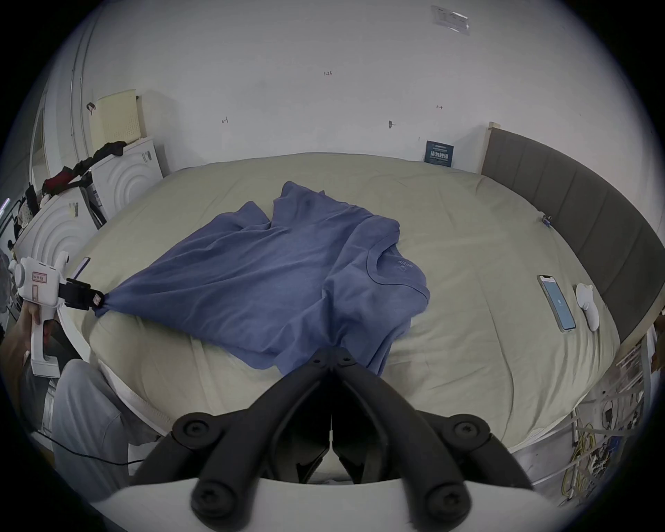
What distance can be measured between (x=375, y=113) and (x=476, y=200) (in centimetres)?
72.5

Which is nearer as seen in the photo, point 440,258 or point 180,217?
point 440,258

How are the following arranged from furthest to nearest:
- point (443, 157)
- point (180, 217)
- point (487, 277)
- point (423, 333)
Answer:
1. point (443, 157)
2. point (180, 217)
3. point (487, 277)
4. point (423, 333)

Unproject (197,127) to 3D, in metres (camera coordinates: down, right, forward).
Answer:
(-0.923, -0.893, 0.883)

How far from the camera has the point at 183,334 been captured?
0.211m

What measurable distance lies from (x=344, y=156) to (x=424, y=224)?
65.5 centimetres

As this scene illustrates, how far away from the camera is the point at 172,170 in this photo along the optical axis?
108.8cm

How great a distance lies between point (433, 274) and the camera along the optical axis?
0.290 m

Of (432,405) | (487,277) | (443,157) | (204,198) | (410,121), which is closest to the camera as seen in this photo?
(432,405)

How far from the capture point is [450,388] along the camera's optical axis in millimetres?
166

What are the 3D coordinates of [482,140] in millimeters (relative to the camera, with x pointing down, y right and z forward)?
(-756, 902, 792)

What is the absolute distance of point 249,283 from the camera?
24.6 centimetres

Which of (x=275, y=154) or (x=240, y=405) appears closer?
(x=240, y=405)

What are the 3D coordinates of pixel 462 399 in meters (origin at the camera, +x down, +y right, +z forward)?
(0.148, 0.145, 0.154)

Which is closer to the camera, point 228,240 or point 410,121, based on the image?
point 228,240

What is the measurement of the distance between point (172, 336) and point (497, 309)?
0.487 meters

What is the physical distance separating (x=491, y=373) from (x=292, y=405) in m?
0.252

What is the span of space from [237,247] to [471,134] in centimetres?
131.7

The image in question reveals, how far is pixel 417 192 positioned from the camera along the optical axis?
0.519 meters

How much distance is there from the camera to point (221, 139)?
3.141 feet

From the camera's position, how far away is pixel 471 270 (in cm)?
29.2

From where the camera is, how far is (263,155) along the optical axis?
1036mm

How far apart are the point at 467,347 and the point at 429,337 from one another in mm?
56
